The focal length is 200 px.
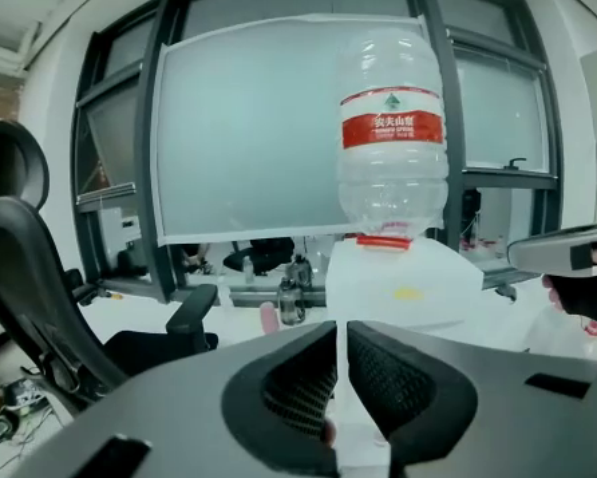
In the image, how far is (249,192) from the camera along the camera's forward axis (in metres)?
1.02

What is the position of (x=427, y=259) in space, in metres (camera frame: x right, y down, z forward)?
(0.238, 0.041, 0.328)

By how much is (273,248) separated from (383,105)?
1.46 metres

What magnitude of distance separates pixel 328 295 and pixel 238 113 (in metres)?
1.00

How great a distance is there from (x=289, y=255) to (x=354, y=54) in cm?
148.3

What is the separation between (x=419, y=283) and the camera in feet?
0.97

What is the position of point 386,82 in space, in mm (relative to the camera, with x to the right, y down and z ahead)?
(139, -268, 264)

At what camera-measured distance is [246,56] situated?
0.84m

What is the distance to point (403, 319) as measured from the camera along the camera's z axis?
1.046ft

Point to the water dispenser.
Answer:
(406,288)

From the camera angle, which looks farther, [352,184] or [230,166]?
[230,166]

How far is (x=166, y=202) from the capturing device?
43.56 inches

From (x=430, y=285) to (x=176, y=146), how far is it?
1.31m

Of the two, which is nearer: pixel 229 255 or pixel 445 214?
pixel 445 214

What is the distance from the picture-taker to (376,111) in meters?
0.29

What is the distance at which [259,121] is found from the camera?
0.92 m

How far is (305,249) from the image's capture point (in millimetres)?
1293
